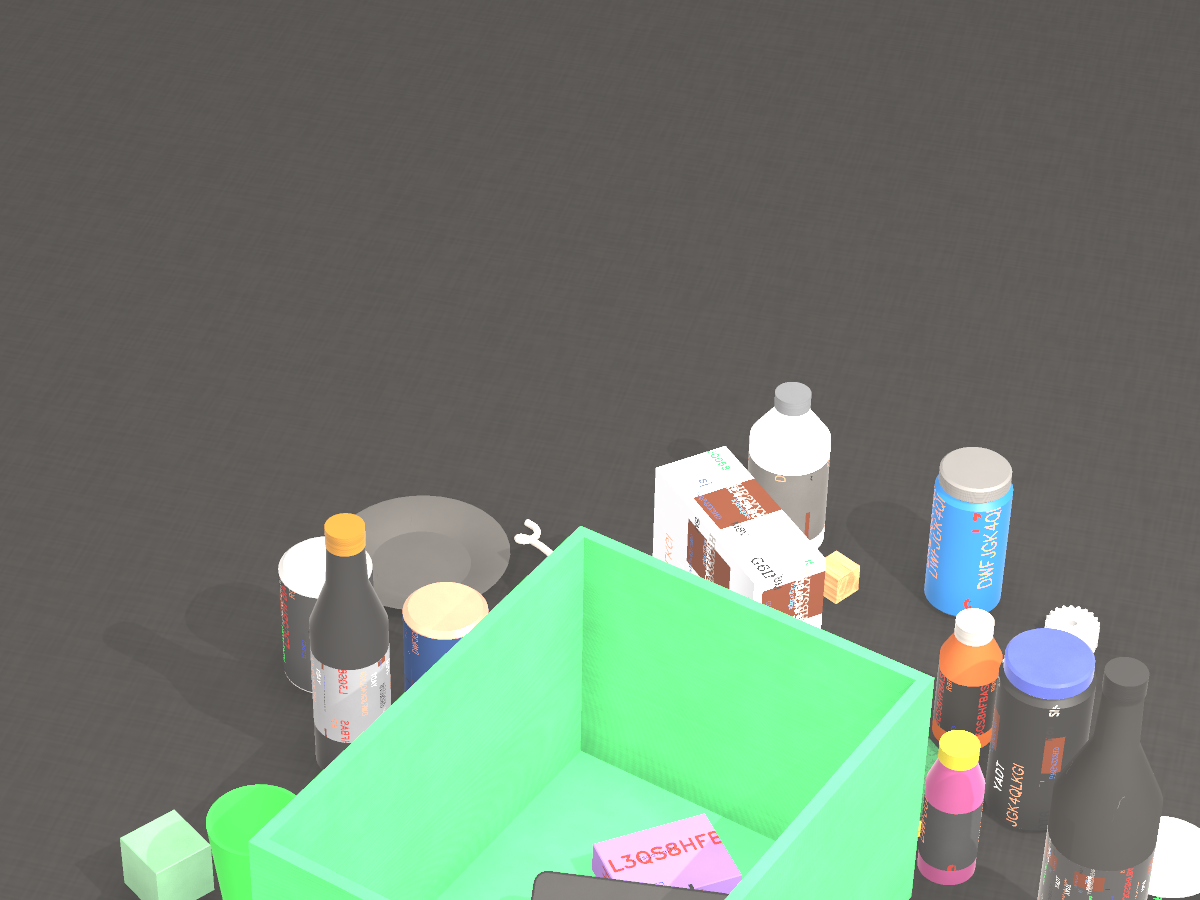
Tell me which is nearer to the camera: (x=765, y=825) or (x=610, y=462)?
(x=765, y=825)

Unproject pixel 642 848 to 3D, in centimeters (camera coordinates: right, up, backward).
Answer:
(3.2, -29.7, -245.1)

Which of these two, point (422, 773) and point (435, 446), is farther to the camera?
point (435, 446)

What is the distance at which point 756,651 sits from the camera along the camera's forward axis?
240.0 centimetres

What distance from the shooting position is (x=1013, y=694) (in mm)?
2442

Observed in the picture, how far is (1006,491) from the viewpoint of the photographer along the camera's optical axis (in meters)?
2.641

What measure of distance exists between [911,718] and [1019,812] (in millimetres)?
230

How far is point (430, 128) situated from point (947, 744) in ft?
3.644

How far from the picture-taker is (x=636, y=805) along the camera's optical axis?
2.528 m

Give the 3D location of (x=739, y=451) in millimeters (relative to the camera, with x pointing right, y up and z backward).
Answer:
(122, -1, -2882)

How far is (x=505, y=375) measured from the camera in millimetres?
2964

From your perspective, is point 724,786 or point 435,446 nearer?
point 724,786

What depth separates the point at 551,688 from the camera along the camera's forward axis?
8.160 feet

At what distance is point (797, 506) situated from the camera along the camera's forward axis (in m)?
2.733

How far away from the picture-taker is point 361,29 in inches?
135.16

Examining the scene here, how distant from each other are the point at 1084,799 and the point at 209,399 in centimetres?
99.9

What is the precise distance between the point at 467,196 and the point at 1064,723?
99.2 cm

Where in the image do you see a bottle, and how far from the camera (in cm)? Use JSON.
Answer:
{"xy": [1106, 802], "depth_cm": 224.8}
